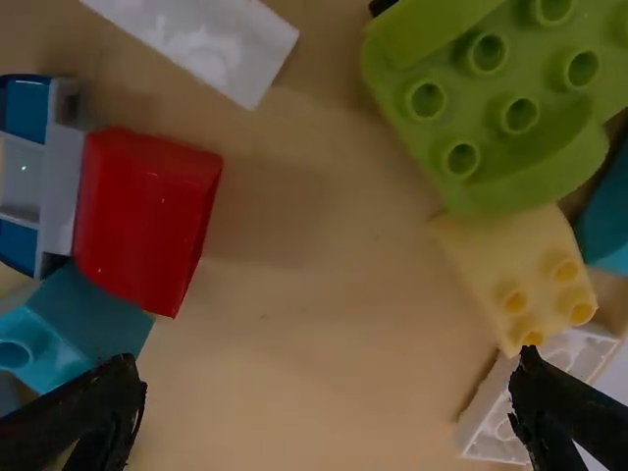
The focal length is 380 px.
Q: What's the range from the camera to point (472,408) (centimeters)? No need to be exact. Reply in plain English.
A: Approximately 15 cm.
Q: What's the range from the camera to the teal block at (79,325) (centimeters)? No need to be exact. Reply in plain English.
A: Approximately 9 cm.
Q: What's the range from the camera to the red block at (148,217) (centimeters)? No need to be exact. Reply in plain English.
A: Approximately 8 cm.
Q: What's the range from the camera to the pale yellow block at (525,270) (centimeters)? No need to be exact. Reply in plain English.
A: Approximately 11 cm.
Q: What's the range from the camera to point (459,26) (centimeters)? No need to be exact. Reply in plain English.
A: Approximately 7 cm.
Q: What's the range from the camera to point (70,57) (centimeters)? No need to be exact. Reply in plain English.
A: Approximately 9 cm.
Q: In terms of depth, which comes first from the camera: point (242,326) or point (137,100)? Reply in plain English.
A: Point (137,100) is the nearer one.
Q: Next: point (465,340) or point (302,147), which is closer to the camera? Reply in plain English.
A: Point (302,147) is nearer.
